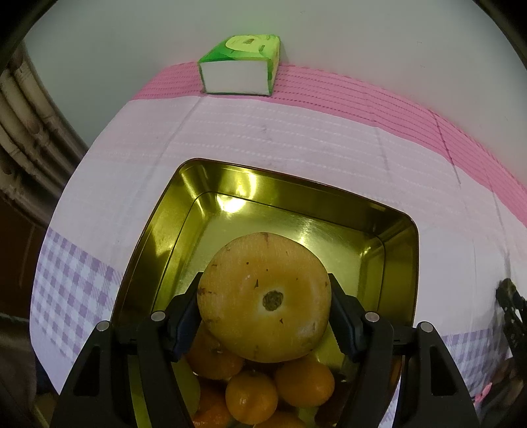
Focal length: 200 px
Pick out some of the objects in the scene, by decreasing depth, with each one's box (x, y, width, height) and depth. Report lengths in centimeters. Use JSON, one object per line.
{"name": "green and white box", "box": [198, 35, 82, 60], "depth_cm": 19.4}
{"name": "gold metal tray", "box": [112, 159, 306, 210], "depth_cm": 15.6}

